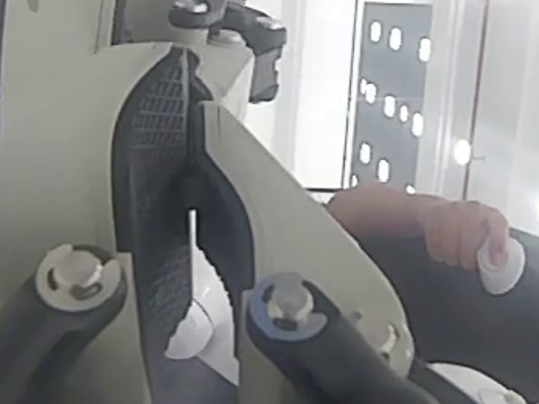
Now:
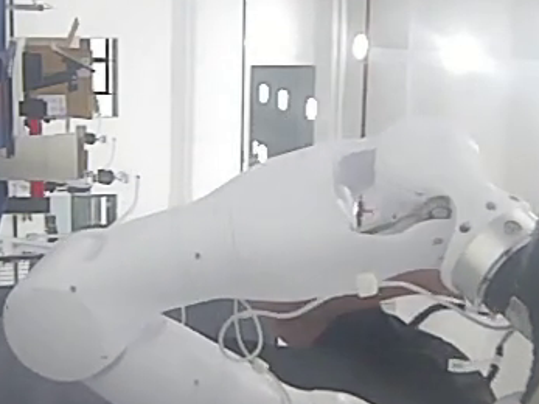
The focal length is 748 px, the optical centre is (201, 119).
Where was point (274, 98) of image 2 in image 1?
[386, 37]
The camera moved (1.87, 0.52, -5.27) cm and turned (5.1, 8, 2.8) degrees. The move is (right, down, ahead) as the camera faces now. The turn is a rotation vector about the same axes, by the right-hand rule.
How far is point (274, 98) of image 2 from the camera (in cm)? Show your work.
In image 1: (386, 37)
Lens distortion: small
Without the rotation = (386, 37) rotated by (-5.1, -8, -2.8) degrees = (275, 99)
Shift in x = 275 - 274 = 1 px, too small to triangulate
Depth ≈ 785.6 cm
